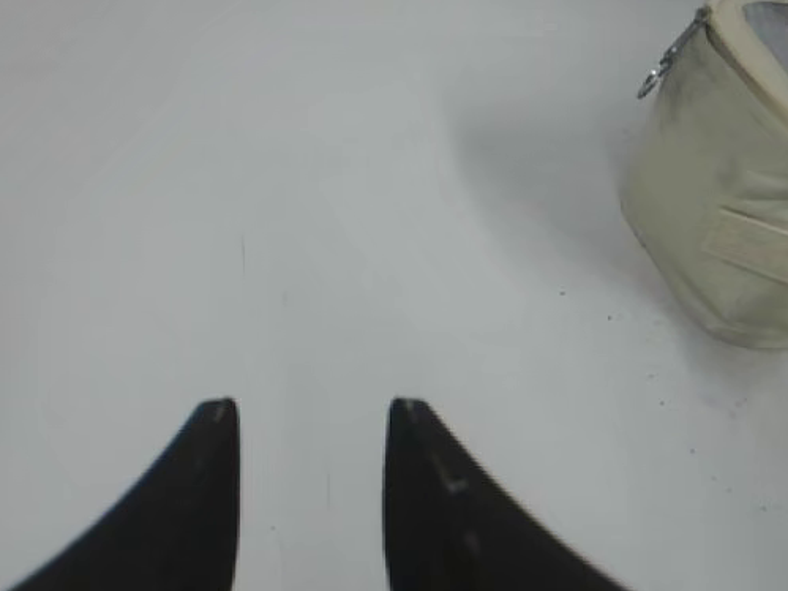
Is the gripper going to be short of the zipper at pixel (700, 19) even after moving 20 centimeters in the direction it points? Return a boolean. Answer: true
the move, not forward, that aims the claw at the zipper at pixel (700, 19)? A rough figure will do. Answer: 21 centimeters to the right / 4 centimeters up
